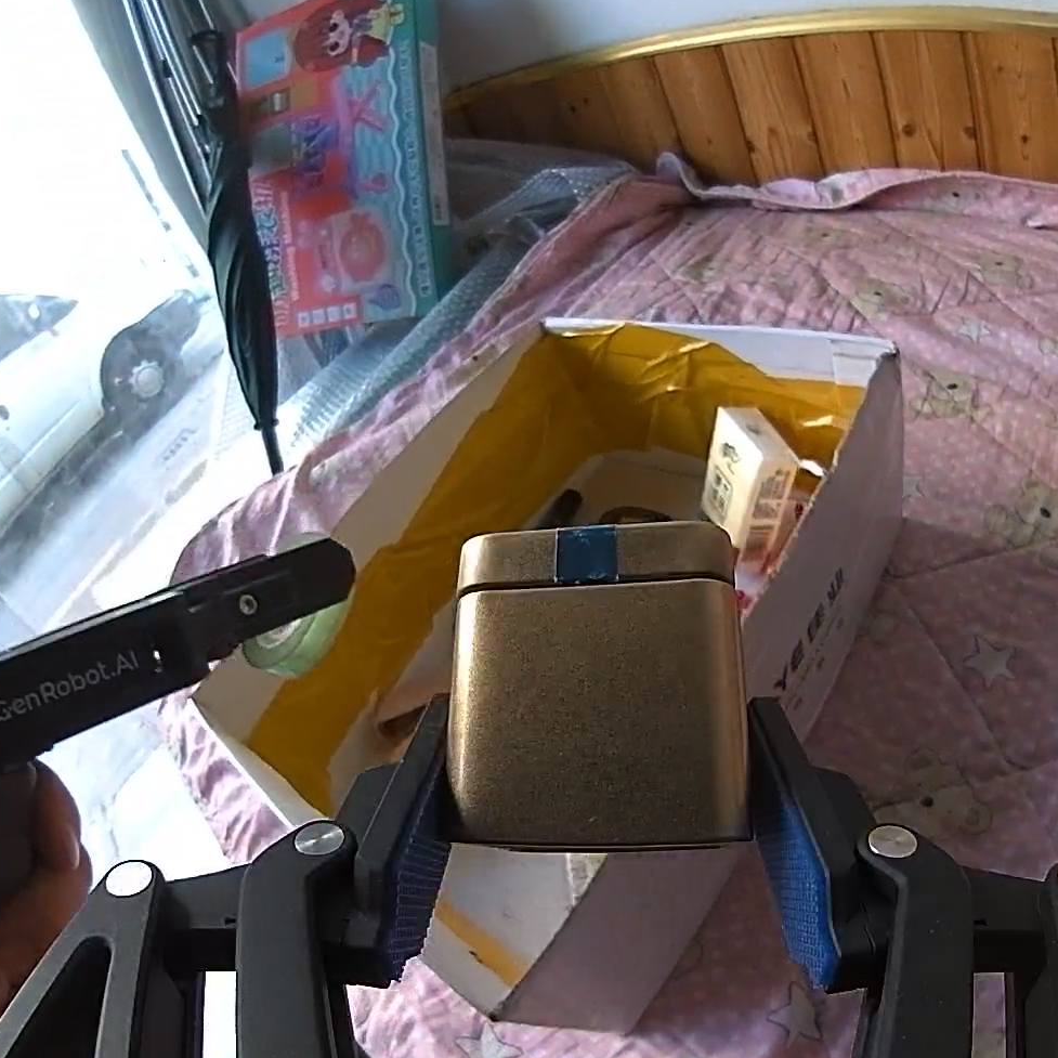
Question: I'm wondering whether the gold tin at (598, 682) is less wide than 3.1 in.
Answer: Yes

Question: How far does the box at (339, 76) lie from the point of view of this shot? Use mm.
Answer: 650 mm

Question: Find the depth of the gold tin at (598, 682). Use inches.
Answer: 3.9 in

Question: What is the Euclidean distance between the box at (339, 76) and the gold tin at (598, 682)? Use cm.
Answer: 88.3 cm

